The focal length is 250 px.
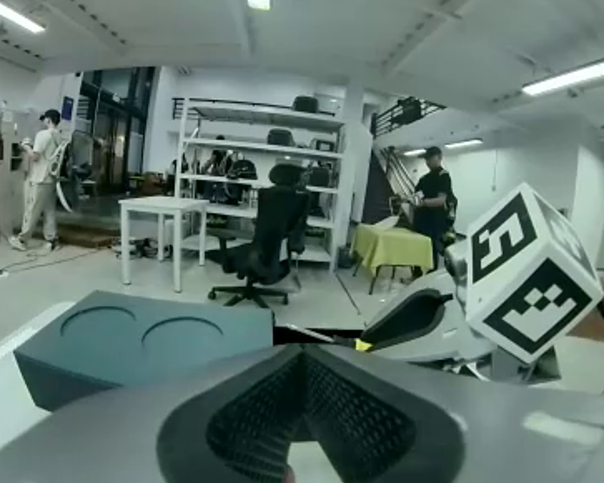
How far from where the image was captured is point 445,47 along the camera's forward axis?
2.232 m

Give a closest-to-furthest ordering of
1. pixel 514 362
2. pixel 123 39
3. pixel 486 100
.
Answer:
pixel 514 362
pixel 123 39
pixel 486 100

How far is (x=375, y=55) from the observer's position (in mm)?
2799

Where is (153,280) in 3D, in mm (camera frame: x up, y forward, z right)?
(-386, 2200, -1408)

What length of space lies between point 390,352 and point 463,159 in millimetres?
6444

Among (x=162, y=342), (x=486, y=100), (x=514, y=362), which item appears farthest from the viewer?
(x=486, y=100)

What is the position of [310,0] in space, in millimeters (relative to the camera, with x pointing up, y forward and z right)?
(2377, 1873, 75)

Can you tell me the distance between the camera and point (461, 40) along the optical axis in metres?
2.017

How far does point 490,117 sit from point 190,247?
5028mm

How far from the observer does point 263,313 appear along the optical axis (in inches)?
12.01

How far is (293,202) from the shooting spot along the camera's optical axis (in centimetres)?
169.0

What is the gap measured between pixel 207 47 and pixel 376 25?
7.634 ft

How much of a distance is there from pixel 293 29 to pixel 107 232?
356.7cm

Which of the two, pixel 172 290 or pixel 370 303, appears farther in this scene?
pixel 370 303

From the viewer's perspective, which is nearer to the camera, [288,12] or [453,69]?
[288,12]

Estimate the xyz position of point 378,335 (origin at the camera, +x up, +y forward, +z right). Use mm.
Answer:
(-94, 236, 75)

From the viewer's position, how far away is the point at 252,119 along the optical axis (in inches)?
119.68

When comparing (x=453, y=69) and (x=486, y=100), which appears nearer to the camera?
(x=453, y=69)

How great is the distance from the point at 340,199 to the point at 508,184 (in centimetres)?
373.3

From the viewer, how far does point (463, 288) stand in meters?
0.171

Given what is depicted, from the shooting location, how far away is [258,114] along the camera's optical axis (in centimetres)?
277.0

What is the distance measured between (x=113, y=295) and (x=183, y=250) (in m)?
3.196

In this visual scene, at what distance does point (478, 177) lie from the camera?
15.495 ft
